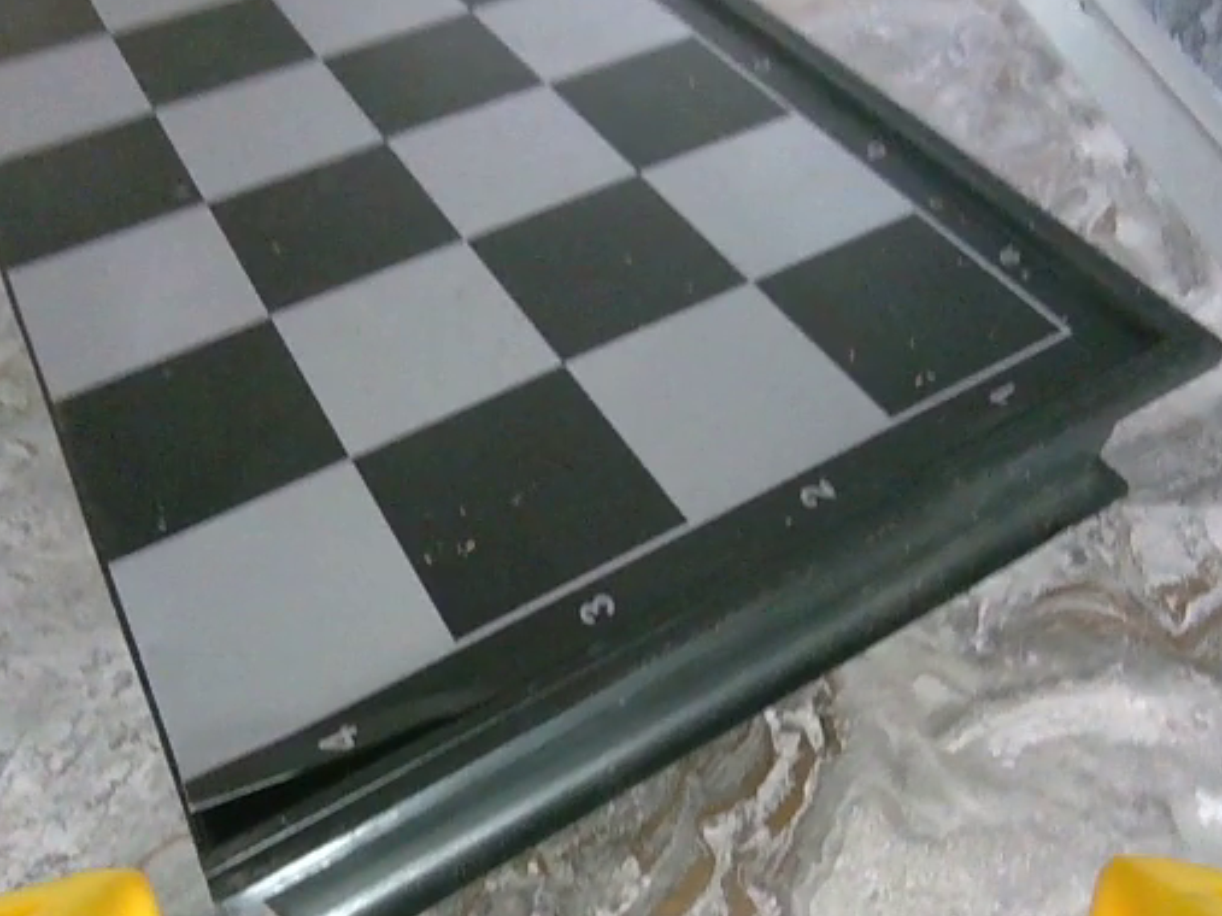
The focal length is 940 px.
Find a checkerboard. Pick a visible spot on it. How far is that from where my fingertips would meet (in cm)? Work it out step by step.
Where the fingertips would meet: pixel (626, 912), depth ≈ 9.3 cm
Checkerboard: pixel (459, 307), depth ≈ 17.2 cm
Forward = object depth − fingertip depth = 17.2 − 9.3 = 7.9 cm
Right of the fingertips ≈ -3.0 cm
Down from the fingertips ≈ -8.1 cm
Straight-line distance = √(forward² + right² + down²) = √(7.9² + (-3.0)² + (-8.1)²) = 11.7 cm
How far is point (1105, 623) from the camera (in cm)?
17.9
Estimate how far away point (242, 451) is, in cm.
15.4
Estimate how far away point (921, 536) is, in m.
0.15
